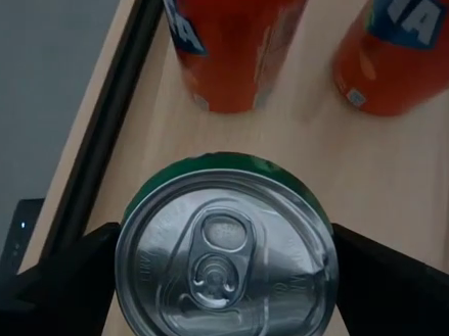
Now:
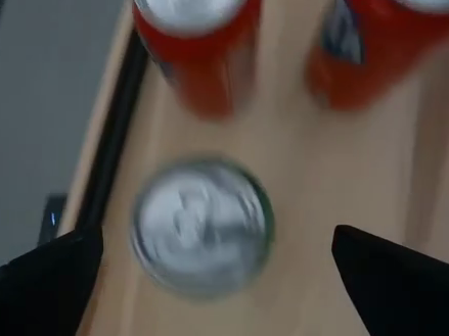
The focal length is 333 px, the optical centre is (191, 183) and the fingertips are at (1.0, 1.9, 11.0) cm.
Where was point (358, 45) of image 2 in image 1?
[435, 17]
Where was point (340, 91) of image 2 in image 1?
[381, 88]
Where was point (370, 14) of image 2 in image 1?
out of view
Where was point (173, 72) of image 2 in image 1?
[203, 37]
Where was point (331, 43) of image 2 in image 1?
[390, 21]
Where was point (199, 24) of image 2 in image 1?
out of view
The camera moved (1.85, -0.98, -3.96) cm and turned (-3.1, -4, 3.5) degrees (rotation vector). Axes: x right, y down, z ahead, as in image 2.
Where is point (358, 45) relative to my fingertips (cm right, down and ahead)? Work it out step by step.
In image 1: (435, 17)
Lens distortion: small
Corrected for the turn = (435, 17) rotated by (3.1, 4, -3.5) degrees = (469, -33)
Parallax in x = 469 − 358 = 111 px
Pixels from centre = 469 − 191 = 278 px
Depth = (focal length × move right − pixels from centre × move ahead) / parallax = (333 × 1.85 − 278 × (-3.96)) / 111 = (616.05 − (-1100.88)) / 111 = 1716.93 / 111 = 15.5 cm
Right of the camera = (x − centre x) × depth / focal length = (358 − 191) × 15.5 / 333 = 7.8 cm
Down from the camera = (y − centre y) × depth / focal length = (45 − 183) × 15.5 / 333 = -6.4 cm
Offset = (right, down, depth) − fingertips = (7.8, -6.4, 15.5) − (1.0, 1.9, 11.0) = (6.8, -8.3, 4.5) cm
Between the fingers? no
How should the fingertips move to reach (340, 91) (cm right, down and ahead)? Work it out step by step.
In image 1: (381, 88)
Lens distortion: small
Corrected for the turn = (381, 88) rotated by (3.1, 4, -3.5) degrees = (410, 51)
Parallax in x = 410 − 340 = 70 px
Pixels from centre = 410 − 191 = 219 px
Depth = (focal length × move right − pixels from centre × move ahead) / parallax = (333 × 1.85 − 219 × (-3.96)) / 70 = (616.05 − (-867.24)) / 70 = 1483.29 / 70 = 21.2 cm
Right of the camera = (x − centre x) × depth / focal length = (340 − 191) × 21.2 / 333 = 9.5 cm
Down from the camera = (y − centre y) × depth / focal length = (91 − 183) × 21.2 / 333 = -5.9 cm
Offset = (right, down, depth) − fingertips = (9.5, -5.9, 21.2) − (1.0, 1.9, 11.0) = (8.5, -7.8, 10.2) cm
Between the fingers? no
